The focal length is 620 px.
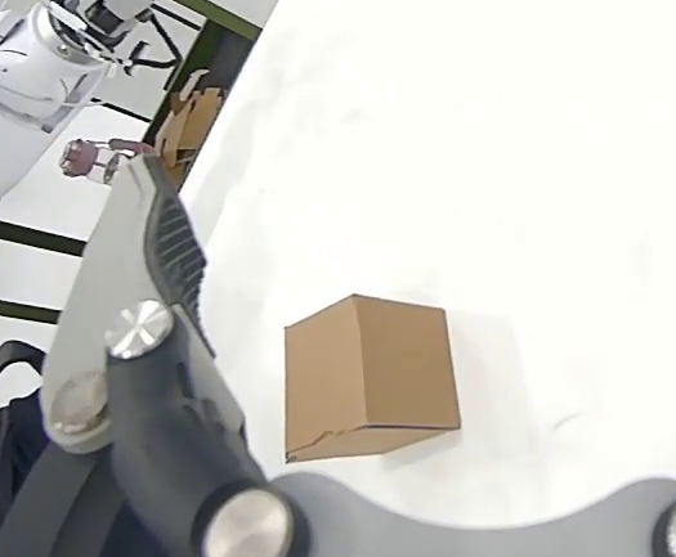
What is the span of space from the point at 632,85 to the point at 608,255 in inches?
4.37

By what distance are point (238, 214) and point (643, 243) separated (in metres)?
0.505

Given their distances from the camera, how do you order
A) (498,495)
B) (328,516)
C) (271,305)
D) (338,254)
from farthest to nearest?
1. (271,305)
2. (338,254)
3. (498,495)
4. (328,516)

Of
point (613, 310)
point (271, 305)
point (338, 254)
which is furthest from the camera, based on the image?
point (271, 305)

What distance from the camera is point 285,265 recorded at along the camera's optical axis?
0.647 meters

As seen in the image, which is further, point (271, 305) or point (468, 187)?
point (271, 305)

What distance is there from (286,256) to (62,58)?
27.3 cm

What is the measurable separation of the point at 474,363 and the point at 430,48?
0.277 m

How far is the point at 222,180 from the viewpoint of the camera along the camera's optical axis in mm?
807

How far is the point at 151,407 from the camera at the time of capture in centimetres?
8.2

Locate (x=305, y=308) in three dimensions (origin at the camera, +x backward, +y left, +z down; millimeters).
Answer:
(-609, 31, 24)

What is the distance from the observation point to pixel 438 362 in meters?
0.440

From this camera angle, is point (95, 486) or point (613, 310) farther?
point (613, 310)

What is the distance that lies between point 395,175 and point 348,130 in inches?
3.89

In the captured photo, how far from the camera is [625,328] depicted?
0.341 meters

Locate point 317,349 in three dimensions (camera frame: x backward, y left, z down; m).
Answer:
(-0.441, 0.014, 0.044)

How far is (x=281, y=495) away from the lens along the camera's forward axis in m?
0.069

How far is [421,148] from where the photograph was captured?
1.690ft

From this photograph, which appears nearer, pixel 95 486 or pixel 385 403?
pixel 95 486

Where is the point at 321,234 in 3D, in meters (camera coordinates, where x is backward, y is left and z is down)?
(-0.609, 0.019, -0.042)

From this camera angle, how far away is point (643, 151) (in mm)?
341

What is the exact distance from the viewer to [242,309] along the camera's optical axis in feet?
2.282

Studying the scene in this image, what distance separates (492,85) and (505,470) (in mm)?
271
